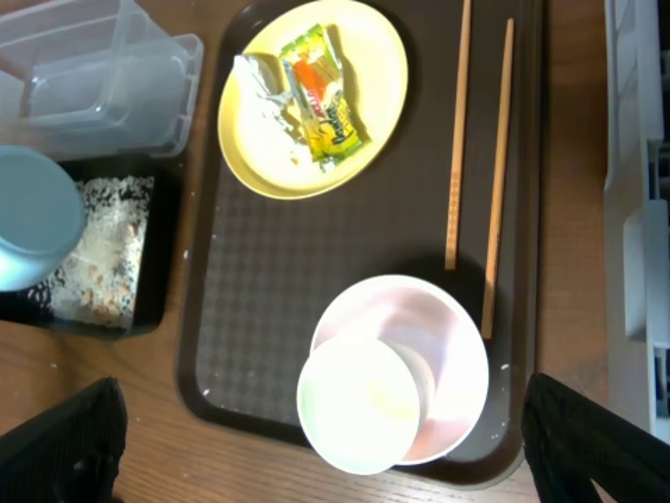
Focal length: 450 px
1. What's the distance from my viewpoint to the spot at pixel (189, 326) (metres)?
Roughly 0.42 metres.
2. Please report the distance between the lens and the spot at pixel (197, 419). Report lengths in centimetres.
Approximately 40 centimetres.
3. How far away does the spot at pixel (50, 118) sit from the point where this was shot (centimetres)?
41 centimetres, roughly.
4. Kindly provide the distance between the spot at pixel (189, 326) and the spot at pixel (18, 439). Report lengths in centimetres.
The distance is about 37 centimetres.
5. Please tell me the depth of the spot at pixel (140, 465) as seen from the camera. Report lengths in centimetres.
Approximately 43 centimetres.
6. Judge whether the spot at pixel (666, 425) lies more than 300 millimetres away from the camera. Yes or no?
no
